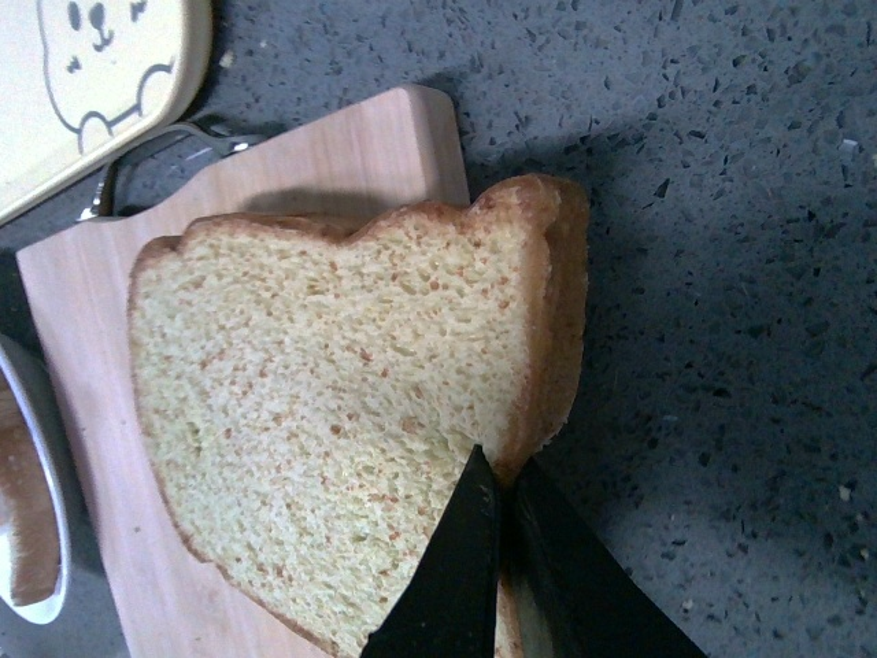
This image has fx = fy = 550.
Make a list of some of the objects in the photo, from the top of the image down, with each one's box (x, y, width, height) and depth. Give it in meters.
cream bear-print tray: [0, 0, 211, 223]; 0.208 m
wooden cutting board: [18, 86, 451, 572]; 0.115 m
white bowl: [0, 334, 73, 291]; 0.249 m

